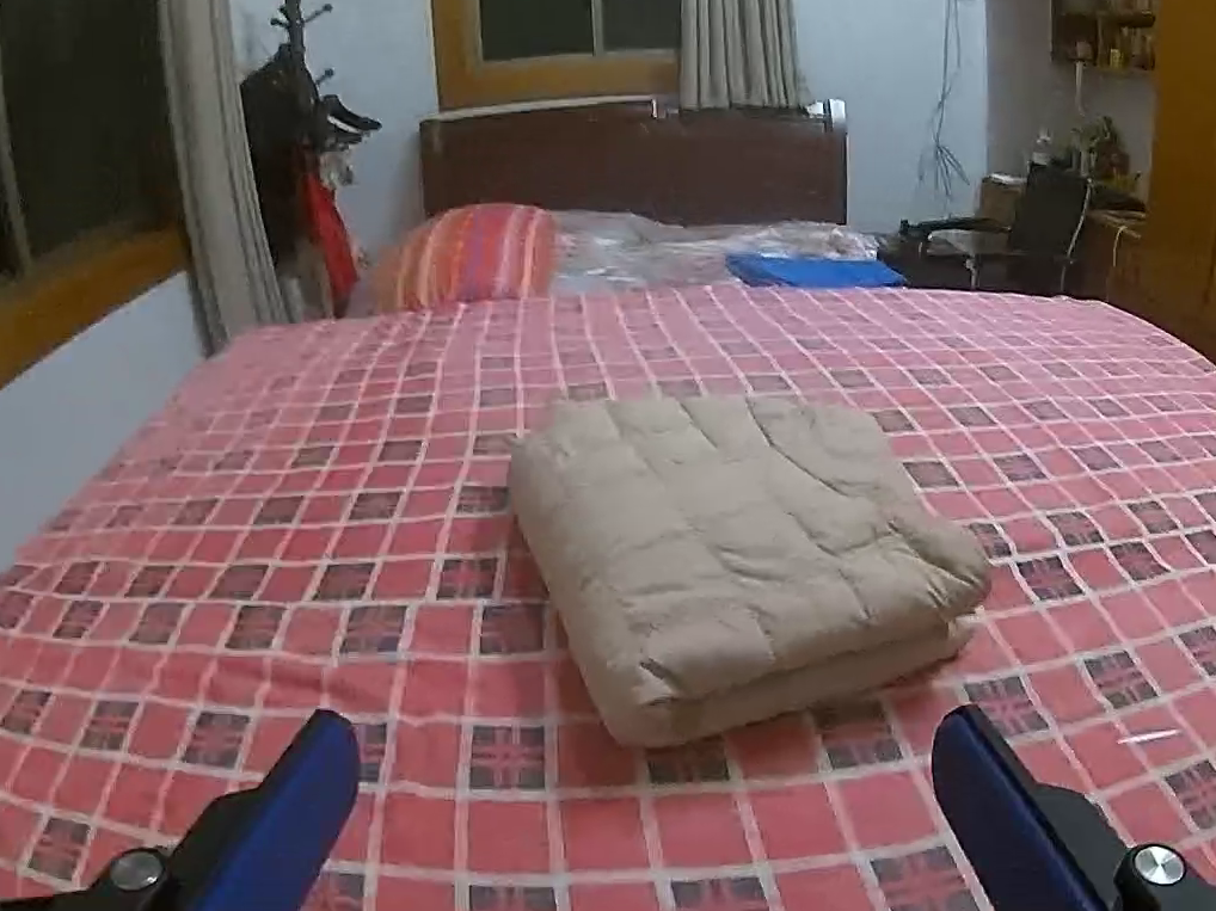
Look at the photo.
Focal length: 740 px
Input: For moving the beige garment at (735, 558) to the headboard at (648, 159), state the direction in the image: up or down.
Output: up
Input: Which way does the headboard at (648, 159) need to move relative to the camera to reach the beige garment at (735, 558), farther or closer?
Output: closer
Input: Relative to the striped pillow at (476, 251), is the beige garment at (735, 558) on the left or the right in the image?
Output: right
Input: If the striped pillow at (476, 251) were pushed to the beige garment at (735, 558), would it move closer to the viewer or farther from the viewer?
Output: closer
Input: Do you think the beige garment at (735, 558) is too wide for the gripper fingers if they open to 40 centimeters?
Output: Nope
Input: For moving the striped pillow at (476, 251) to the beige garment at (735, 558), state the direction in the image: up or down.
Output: down
